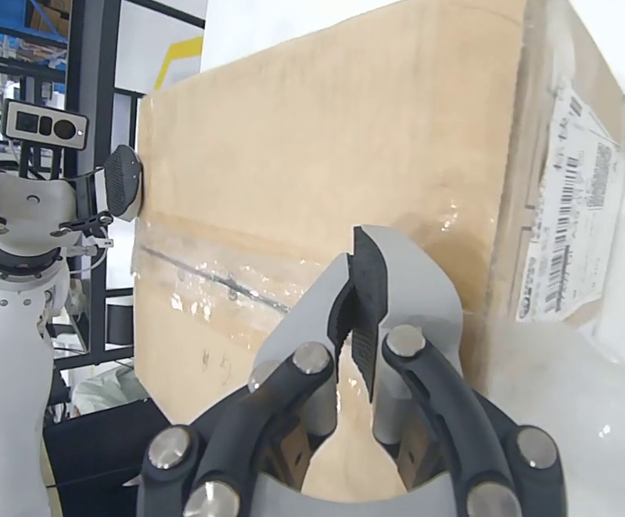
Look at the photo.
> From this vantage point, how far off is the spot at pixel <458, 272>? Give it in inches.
About 4.2in.
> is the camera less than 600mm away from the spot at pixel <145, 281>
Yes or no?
Yes
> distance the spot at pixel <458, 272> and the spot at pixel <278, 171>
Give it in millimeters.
Estimated: 93mm.
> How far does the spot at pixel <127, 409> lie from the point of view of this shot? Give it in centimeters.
Estimated at 89.9cm.
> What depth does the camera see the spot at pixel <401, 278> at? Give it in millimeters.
Somewhere near 92mm.
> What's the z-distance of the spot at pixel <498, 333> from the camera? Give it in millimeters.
Its depth is about 105mm.
